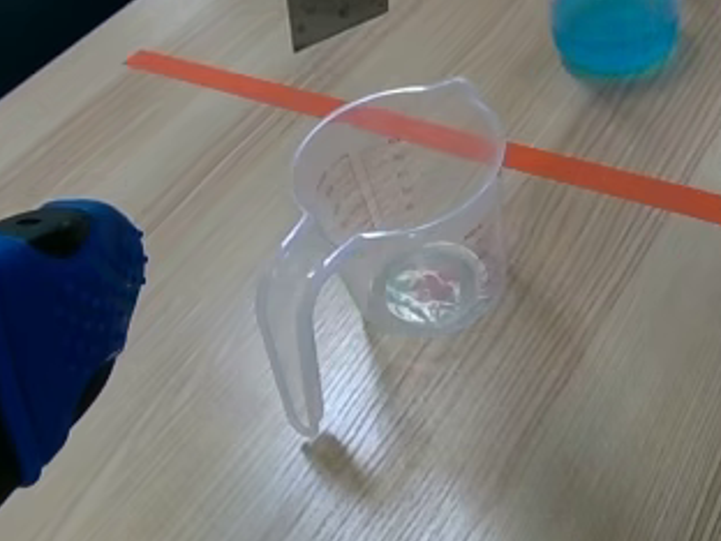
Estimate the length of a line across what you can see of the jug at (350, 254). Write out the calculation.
Physical size ≈ 12.2 cm
Edges: (259, 320), (505, 143)
Size in pixels = √((505 − 259)² + (320 − 143)²) = 303 px
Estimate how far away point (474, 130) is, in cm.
40.7
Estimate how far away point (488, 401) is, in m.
0.389
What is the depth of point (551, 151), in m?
0.501
